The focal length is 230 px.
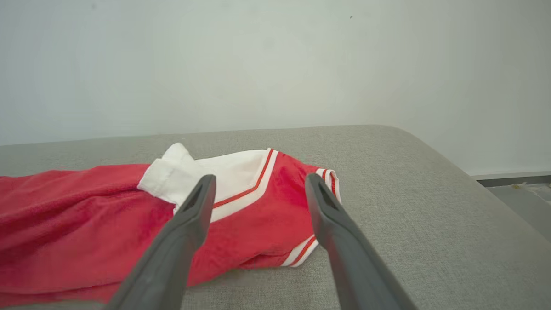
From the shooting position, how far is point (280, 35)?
0.544 metres

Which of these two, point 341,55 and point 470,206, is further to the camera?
point 341,55

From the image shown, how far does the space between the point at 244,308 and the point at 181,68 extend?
0.549 meters

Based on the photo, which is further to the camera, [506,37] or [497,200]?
[506,37]

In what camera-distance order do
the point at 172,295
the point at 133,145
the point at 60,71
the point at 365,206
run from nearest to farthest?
the point at 172,295 → the point at 365,206 → the point at 133,145 → the point at 60,71

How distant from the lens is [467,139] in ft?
2.335

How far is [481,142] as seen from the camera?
722mm

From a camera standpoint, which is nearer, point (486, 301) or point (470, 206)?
point (486, 301)

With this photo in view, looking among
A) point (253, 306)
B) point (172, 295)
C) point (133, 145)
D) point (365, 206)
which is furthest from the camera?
point (133, 145)

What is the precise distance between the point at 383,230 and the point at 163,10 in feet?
1.955

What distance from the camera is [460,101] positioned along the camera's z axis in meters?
0.652

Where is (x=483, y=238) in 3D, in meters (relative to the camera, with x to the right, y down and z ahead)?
(0.226, 0.091, 0.236)

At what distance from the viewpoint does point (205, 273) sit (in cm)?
18.8

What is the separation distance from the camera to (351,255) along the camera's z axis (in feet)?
0.223

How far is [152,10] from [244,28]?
200 mm

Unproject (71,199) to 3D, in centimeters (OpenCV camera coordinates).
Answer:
(-19.6, 4.2, 20.1)

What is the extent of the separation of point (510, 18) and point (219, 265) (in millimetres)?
847

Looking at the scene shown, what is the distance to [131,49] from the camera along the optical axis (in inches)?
20.80

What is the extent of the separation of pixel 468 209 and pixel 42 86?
90.5 cm

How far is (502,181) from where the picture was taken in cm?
81.2

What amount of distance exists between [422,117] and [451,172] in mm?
374

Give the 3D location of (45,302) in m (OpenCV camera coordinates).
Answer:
(-0.207, 0.132, 0.174)

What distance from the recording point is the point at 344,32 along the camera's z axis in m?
0.552
